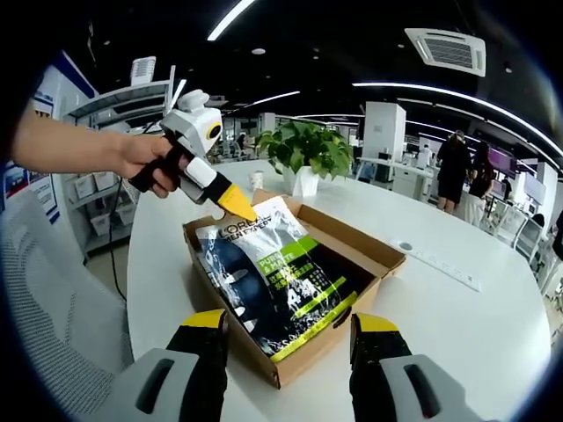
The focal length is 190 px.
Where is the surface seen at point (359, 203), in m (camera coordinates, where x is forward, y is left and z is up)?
(0.705, -0.286, 0.090)

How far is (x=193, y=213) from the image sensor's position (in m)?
0.561

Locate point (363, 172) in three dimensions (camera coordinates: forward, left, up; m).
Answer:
(3.874, -1.727, 1.217)

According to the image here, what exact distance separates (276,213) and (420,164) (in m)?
5.426

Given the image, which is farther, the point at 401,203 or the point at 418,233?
the point at 401,203

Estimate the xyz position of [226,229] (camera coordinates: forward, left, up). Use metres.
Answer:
(0.197, 0.068, -0.004)

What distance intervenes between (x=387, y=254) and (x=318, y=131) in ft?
1.592

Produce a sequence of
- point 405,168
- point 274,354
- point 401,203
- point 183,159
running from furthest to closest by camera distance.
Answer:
1. point 405,168
2. point 401,203
3. point 183,159
4. point 274,354

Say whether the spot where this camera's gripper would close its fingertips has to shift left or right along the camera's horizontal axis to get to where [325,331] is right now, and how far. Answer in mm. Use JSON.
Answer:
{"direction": "right", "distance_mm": 20}

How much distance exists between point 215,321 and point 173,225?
49.5 centimetres

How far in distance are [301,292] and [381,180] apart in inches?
178.68

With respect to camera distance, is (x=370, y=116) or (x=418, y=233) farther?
(x=370, y=116)

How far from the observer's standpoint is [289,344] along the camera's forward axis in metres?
0.144

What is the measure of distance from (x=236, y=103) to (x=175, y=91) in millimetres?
2550

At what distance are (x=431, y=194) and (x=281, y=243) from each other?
10.267 feet

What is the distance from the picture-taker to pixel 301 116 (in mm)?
5717

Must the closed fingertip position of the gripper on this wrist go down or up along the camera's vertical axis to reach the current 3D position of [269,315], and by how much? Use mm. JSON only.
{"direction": "down", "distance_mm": 31}

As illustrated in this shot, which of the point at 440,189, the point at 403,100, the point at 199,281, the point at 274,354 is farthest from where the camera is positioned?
the point at 403,100

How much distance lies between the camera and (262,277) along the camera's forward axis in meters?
0.184

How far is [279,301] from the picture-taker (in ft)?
0.569

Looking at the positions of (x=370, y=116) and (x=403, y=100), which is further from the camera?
(x=370, y=116)

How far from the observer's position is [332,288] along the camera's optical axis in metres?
0.187

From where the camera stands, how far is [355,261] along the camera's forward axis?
0.330 m

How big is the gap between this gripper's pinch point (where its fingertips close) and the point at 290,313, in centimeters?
4.9

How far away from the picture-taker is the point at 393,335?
0.219 feet

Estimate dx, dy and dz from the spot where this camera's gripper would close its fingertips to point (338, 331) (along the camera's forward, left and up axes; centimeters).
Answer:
(3.3, -3.9, -5.0)

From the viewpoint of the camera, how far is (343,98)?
4.570m
